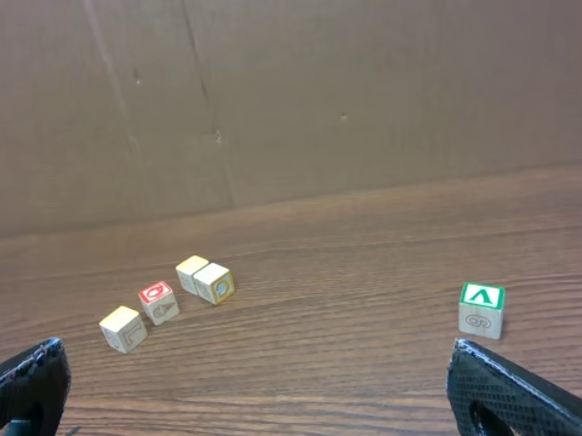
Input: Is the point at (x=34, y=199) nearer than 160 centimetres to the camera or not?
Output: Yes
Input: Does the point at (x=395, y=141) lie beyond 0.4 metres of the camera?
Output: Yes
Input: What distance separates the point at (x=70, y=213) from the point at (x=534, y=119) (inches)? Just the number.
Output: 29.9
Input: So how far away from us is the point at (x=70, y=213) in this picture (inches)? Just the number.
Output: 27.2
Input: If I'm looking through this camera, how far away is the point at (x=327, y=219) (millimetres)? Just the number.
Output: 560
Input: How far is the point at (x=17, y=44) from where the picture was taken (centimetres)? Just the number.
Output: 56.3
